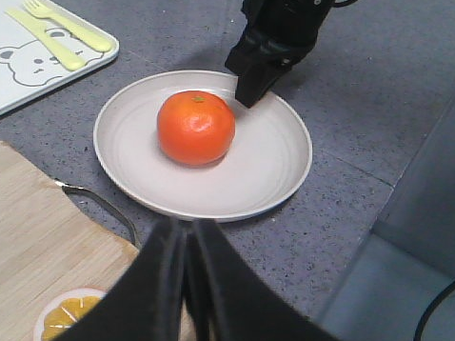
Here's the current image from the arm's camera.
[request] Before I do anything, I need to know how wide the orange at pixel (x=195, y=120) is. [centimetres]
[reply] 7.0 cm.
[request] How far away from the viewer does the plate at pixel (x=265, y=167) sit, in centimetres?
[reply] 43.5 cm.
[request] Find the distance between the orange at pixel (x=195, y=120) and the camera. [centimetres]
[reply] 40.4 cm.
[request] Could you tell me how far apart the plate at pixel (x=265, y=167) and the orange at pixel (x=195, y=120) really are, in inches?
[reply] 3.3 in.
